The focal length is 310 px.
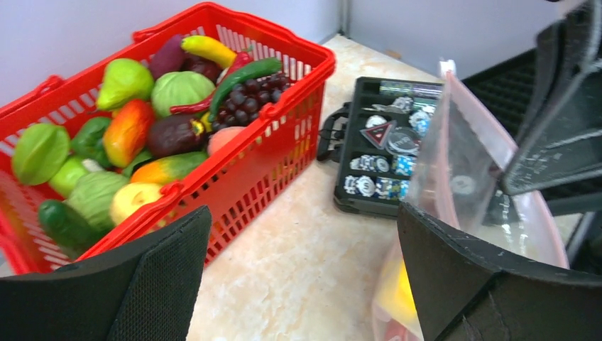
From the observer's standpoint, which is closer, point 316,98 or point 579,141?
point 579,141

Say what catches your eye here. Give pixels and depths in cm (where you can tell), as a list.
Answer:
- bag (465, 167)
- basket (273, 138): 44.1 cm

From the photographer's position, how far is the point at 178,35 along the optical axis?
1.642 ft

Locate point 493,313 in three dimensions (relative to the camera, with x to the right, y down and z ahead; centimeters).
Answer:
(4.5, 3.5, 7.3)

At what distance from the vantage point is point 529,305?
0.204 feet

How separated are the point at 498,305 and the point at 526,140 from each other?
15.8cm

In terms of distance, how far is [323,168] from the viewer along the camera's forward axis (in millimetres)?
622

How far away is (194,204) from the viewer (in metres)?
0.38

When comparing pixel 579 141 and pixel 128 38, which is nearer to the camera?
pixel 579 141

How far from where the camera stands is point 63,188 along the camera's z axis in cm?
46.1

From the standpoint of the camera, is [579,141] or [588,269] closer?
[579,141]

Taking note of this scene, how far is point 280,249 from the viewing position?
0.53m

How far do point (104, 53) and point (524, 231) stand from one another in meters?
0.63

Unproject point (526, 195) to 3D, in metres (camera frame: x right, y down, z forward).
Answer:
(0.144, 0.016, 0.198)

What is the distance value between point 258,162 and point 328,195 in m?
0.19

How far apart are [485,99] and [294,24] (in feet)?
1.64

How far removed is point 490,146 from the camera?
20.6 centimetres

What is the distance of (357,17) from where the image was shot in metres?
0.91
